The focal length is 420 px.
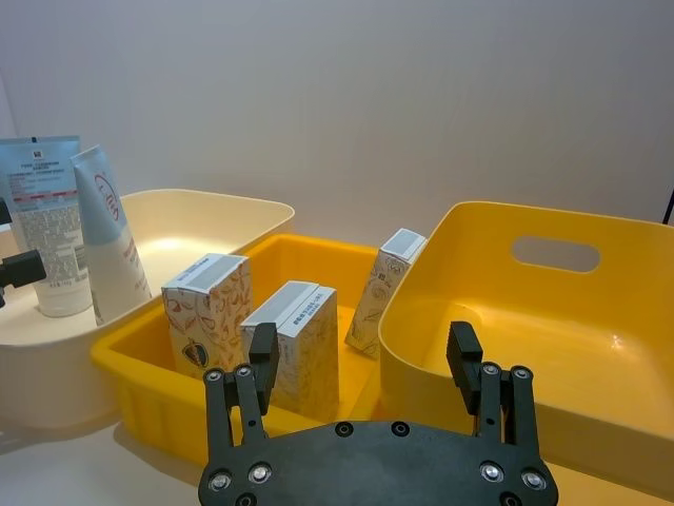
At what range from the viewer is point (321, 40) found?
0.478m

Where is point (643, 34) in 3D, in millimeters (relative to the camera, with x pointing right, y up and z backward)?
(271, 194, -364)

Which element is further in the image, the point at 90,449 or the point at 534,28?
the point at 534,28

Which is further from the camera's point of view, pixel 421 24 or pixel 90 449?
pixel 421 24

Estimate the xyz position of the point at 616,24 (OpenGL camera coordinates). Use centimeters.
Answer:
(25.0, 20.6, -36.9)

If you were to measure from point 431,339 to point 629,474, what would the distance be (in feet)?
0.756

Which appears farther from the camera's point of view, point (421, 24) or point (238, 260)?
point (421, 24)

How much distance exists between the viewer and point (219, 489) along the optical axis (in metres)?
0.102

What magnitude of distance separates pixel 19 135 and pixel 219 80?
469 mm

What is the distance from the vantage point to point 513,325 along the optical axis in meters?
0.427

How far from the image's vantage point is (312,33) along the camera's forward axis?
479 mm

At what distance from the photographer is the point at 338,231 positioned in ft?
1.825

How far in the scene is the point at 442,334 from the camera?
15.83 inches

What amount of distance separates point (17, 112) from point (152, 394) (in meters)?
0.759

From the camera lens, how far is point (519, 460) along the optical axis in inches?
4.18

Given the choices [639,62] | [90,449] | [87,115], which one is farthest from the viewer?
[87,115]

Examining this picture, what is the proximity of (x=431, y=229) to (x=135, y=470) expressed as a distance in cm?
38.3

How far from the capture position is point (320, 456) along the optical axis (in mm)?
109

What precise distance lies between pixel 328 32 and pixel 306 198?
202mm

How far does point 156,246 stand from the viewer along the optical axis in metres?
0.595

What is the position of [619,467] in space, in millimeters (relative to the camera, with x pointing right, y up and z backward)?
(107, -81, -156)

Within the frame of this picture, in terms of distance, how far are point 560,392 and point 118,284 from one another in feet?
1.215

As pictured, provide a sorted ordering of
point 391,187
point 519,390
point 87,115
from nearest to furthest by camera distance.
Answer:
point 519,390 < point 391,187 < point 87,115
